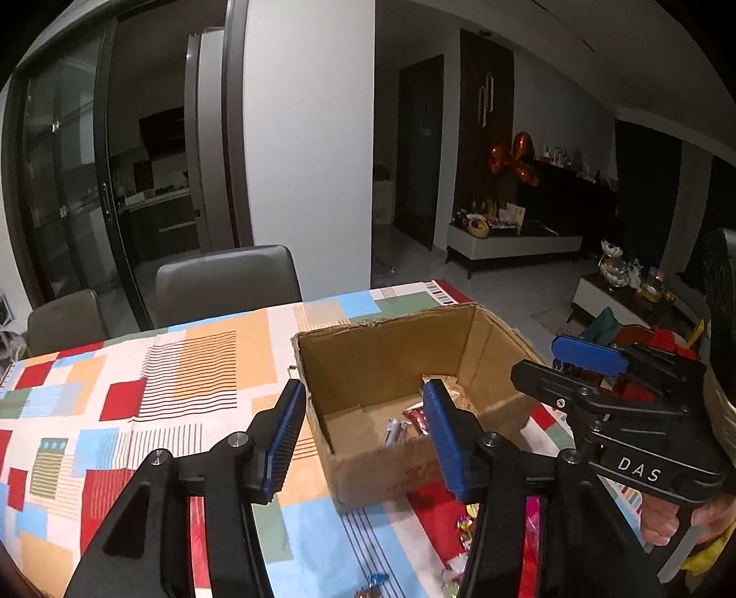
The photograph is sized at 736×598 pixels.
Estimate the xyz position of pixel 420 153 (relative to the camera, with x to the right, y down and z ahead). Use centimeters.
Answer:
(56.9, -157.7, 275.4)

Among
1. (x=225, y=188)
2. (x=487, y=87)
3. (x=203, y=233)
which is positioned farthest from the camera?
(x=487, y=87)

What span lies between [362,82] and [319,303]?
108.5 centimetres

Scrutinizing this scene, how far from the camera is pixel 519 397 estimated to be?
0.694ft

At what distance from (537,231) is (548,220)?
394 mm

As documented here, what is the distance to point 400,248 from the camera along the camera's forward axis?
2917 millimetres

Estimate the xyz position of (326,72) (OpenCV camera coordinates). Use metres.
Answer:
(-0.175, -1.002, 0.949)

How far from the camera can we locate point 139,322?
1240mm

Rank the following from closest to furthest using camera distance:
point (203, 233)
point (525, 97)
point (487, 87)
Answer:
point (203, 233) → point (487, 87) → point (525, 97)

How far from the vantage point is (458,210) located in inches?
95.55

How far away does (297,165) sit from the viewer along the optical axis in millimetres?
1137

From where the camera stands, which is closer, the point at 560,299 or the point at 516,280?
the point at 560,299

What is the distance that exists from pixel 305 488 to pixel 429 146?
9.826 feet

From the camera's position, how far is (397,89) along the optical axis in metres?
2.795

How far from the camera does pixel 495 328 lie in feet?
1.038

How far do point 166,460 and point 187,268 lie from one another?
25.71 inches

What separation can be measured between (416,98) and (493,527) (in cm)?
339.1

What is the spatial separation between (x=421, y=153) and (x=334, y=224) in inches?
78.57

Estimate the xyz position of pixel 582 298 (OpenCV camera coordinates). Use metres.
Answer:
(1.530, -0.028, 1.614)

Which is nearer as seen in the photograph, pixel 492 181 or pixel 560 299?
pixel 560 299

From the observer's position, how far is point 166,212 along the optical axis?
2471 millimetres

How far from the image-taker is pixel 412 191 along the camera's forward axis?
3.075 metres

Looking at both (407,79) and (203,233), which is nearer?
(203,233)
